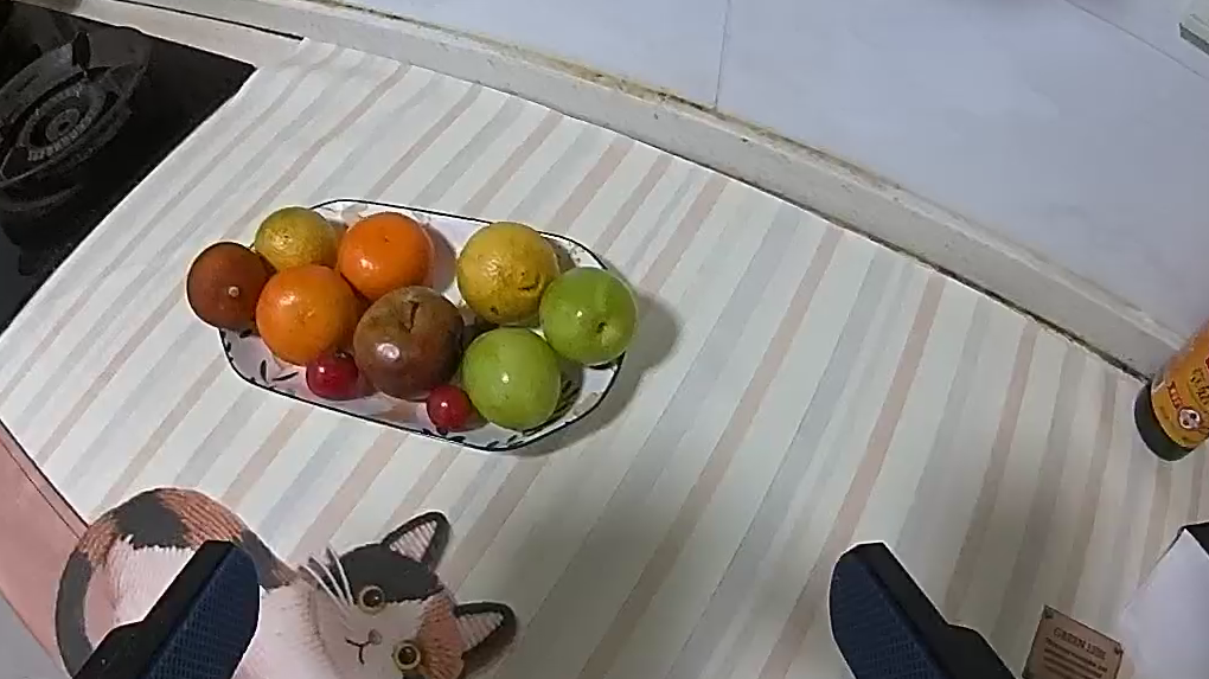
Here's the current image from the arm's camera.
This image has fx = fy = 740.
On the image's horizontal axis, does the label fall left or right of the brown fruit at (411, 327)?
Right.
Is a finger opening of 0.1 m too small for the brown fruit at (411, 327)? Answer yes or no.
No.
On screen, must the label move down or up to reach the brown fruit at (411, 327)?
Up.
